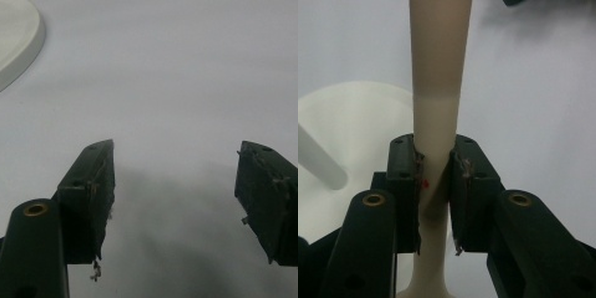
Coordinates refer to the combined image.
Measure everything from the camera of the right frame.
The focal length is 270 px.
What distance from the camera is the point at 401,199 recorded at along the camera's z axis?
0.077 meters

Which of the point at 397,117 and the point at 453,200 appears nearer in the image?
the point at 453,200

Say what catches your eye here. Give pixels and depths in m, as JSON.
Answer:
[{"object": "handle", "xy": [435, 154], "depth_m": 0.091}]

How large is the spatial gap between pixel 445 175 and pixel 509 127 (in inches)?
6.47

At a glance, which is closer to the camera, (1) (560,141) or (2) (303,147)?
(2) (303,147)

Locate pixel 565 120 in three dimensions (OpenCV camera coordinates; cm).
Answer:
(10.0, -2.4, 24.8)

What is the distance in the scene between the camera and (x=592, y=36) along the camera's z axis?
0.284 m

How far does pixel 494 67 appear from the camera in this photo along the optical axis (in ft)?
0.908

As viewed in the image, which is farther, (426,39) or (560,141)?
(560,141)

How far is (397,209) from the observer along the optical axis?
78 mm

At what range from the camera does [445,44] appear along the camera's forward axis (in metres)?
0.071

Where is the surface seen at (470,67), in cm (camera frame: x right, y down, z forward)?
(2.3, -8.2, 27.9)

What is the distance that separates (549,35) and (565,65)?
4.0cm

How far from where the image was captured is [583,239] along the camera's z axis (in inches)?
8.21

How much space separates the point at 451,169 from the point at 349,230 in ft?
0.149

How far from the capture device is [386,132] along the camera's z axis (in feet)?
0.792

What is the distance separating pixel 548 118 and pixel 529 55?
73 millimetres

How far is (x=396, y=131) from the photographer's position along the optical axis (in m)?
0.241
